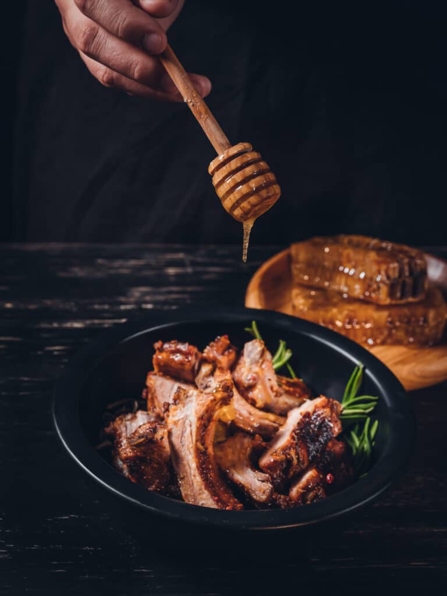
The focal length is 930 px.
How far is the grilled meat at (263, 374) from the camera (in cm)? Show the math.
Endpoints: (243, 346), (299, 405)
Physical size ≈ 5.1 cm
Apparent size = √((299 - 243)² + (405 - 346)²) = 81 px
Depth = focal length × physical size / apparent size = 930 × 5.1 / 81 = 58.6 cm
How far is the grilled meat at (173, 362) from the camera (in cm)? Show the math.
Endpoints: (152, 361), (200, 361)
Physical size ≈ 3.0 cm
Apparent size = 200 - 152 = 48 px
Depth = focal length × physical size / apparent size = 930 × 3.0 / 48 = 58.1 cm
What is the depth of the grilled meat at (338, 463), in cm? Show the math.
Endpoints: (335, 438), (335, 492)
Physical size ≈ 3.1 cm
Apparent size = 492 - 438 = 54 px
Depth = focal length × physical size / apparent size = 930 × 3.1 / 54 = 53.4 cm
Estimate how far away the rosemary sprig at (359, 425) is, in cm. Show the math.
Endpoints: (358, 365), (361, 472)
Physical size ≈ 6.6 cm
Apparent size = √((361 - 358)² + (472 - 365)²) = 107 px
Depth = focal length × physical size / apparent size = 930 × 6.6 / 107 = 57.4 cm
